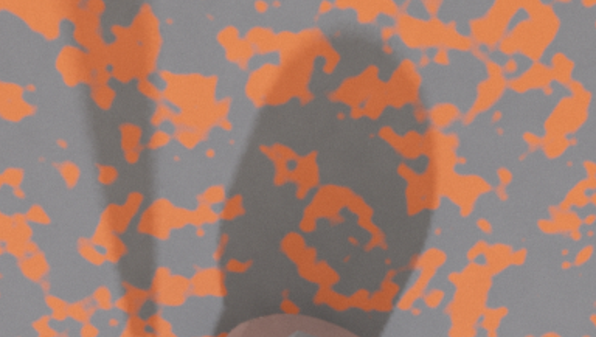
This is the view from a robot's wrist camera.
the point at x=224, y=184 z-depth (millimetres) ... 98
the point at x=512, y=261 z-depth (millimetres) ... 101
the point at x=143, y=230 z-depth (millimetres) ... 101
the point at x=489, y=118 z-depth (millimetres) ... 94
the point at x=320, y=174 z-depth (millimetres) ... 98
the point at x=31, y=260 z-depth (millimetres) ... 103
